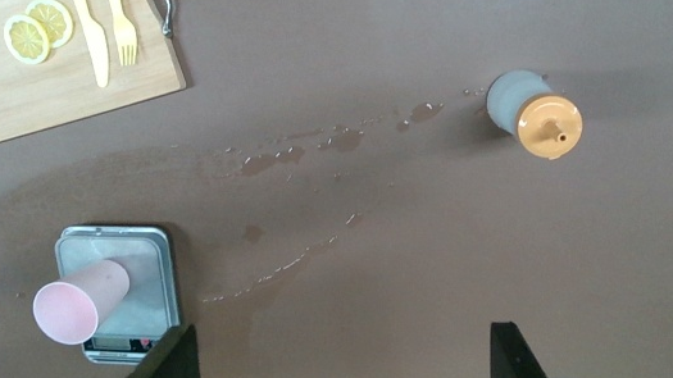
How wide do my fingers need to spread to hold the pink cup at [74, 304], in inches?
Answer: 2.6 inches
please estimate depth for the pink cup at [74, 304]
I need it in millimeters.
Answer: 546 millimeters
